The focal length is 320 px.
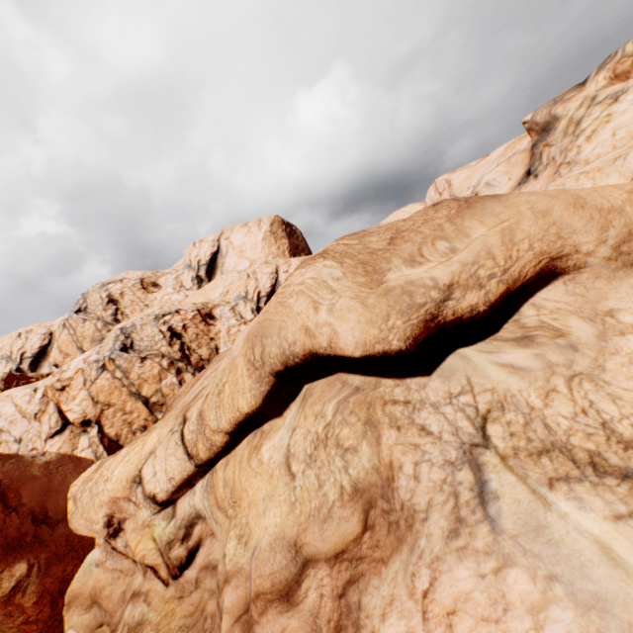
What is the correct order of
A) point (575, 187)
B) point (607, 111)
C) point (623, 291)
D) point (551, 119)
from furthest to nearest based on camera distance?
1. point (551, 119)
2. point (607, 111)
3. point (575, 187)
4. point (623, 291)

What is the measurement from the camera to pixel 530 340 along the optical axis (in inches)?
261

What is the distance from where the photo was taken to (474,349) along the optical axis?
7477mm

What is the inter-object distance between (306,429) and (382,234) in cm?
561

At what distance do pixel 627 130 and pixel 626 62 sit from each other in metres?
6.64

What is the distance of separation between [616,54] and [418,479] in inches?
1253

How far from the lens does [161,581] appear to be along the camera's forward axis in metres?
10.4

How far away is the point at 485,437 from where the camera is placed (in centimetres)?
632

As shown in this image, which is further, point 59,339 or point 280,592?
point 59,339

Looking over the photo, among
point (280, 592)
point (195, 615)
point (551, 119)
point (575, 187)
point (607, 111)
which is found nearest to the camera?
point (280, 592)

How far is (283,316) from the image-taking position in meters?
8.33

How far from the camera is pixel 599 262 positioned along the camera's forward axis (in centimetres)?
675

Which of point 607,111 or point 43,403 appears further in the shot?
point 43,403

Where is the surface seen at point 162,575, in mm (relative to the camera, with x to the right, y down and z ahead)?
(-5019, 8440, 10328)

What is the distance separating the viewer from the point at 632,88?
20.8 meters

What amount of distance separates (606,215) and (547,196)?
1.18 metres

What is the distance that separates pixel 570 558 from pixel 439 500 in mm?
1990

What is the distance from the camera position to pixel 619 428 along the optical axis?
16.8 ft

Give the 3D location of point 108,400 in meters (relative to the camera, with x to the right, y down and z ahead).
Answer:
(-23.95, 9.61, 36.41)

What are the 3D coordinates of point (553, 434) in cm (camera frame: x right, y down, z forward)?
(423, 211, 565)

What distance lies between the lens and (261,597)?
702 centimetres

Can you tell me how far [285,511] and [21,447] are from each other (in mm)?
57342

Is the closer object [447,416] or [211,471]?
[447,416]
